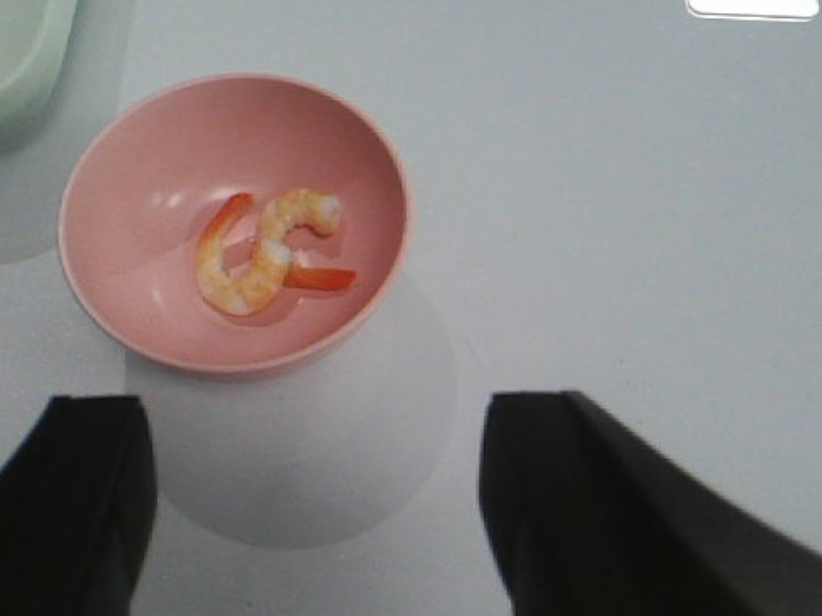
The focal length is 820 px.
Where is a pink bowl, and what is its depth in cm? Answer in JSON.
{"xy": [208, 139], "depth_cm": 36.0}
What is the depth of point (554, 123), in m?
0.407
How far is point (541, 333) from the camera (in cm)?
34.9
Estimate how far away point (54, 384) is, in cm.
34.5
